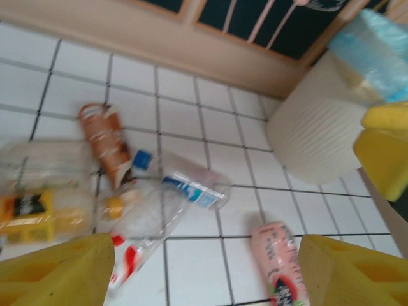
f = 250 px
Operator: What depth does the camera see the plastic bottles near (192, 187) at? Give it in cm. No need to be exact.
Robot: 39 centimeters.
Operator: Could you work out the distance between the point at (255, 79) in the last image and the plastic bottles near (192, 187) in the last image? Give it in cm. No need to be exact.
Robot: 46 centimeters.
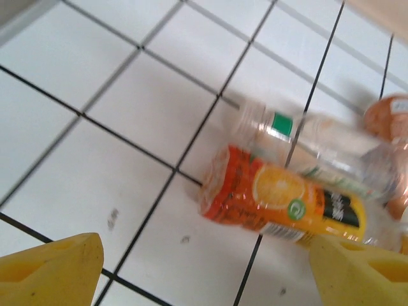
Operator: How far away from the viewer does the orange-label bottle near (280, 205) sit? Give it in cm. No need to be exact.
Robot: 19 centimeters.
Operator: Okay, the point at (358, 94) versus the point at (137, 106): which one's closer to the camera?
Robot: The point at (137, 106).
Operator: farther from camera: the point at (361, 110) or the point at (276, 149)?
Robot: The point at (361, 110).
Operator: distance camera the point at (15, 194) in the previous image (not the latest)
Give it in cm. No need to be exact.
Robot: 28 centimeters.
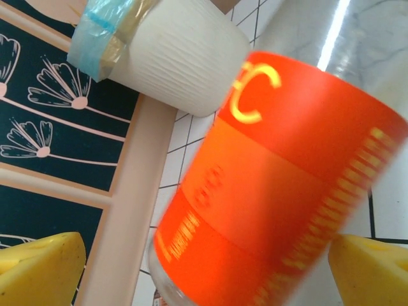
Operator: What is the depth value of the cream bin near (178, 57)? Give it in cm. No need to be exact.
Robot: 47 centimeters.
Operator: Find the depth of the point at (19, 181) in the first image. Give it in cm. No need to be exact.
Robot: 30 centimeters.
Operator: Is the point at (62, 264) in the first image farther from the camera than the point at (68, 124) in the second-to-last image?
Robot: Nope.
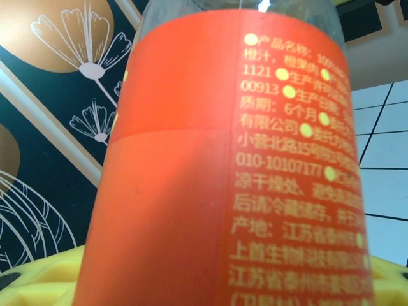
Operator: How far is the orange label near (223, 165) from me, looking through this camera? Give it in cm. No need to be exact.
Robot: 5 centimeters.
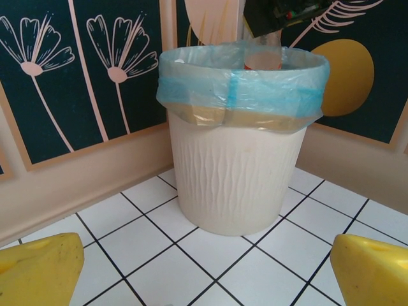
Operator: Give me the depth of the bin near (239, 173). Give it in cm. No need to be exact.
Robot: 39 centimeters.
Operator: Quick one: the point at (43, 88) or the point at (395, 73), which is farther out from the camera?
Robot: The point at (395, 73).
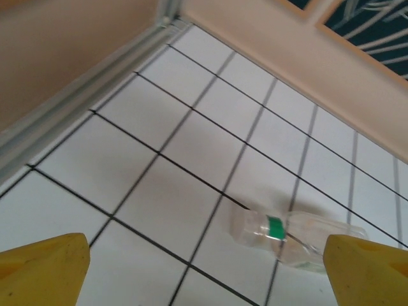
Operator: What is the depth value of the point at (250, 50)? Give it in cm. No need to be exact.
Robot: 53 centimeters.
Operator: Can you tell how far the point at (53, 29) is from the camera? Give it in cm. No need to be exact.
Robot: 29 centimeters.
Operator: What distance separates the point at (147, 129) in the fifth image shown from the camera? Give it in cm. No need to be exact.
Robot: 61 centimeters.
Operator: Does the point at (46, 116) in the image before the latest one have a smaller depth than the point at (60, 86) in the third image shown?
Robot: Yep.
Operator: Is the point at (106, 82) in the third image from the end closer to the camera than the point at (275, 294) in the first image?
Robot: Nope.
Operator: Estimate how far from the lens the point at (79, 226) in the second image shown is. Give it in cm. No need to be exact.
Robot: 20 centimeters.
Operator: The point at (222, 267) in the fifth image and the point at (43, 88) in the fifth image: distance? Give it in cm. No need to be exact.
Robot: 43 centimeters.
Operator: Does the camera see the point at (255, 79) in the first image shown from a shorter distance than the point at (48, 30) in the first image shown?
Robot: Nope.
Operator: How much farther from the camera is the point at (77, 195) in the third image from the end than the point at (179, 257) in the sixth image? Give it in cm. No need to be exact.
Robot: 30 centimeters.
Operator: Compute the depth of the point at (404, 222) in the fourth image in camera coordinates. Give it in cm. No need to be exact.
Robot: 34 centimeters.
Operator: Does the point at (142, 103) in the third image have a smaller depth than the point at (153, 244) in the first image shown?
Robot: Nope.
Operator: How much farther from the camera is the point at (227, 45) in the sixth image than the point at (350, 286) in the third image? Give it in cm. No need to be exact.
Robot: 43 centimeters.
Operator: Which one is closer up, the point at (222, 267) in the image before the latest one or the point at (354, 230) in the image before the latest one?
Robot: The point at (222, 267) in the image before the latest one.
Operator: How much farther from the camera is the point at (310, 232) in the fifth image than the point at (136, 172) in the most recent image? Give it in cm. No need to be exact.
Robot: 16 centimeters.
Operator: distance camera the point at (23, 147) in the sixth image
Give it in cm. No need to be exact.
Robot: 27 centimeters.
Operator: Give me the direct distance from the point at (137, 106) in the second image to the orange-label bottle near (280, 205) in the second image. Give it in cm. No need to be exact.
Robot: 16 centimeters.
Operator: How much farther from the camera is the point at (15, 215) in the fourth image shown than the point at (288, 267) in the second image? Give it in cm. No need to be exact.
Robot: 27 centimeters.
